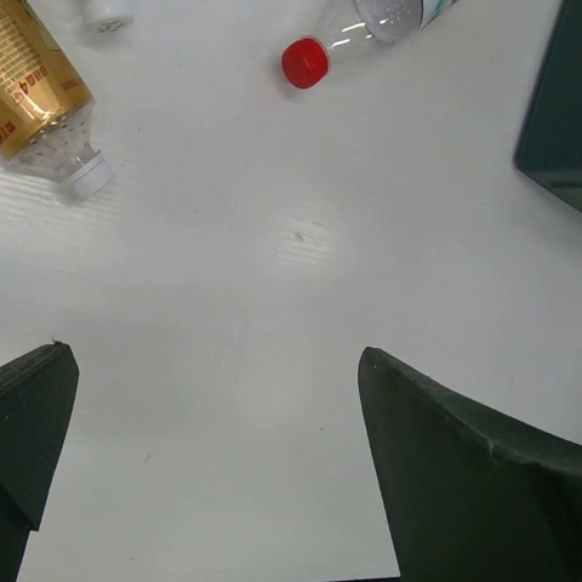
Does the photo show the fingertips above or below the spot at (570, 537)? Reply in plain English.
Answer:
The fingertips appear above the spot at (570, 537) in the photo.
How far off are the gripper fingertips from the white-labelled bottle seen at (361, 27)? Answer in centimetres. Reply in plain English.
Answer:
Approximately 33.5 centimeters.
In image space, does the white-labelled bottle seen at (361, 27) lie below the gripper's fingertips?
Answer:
No.
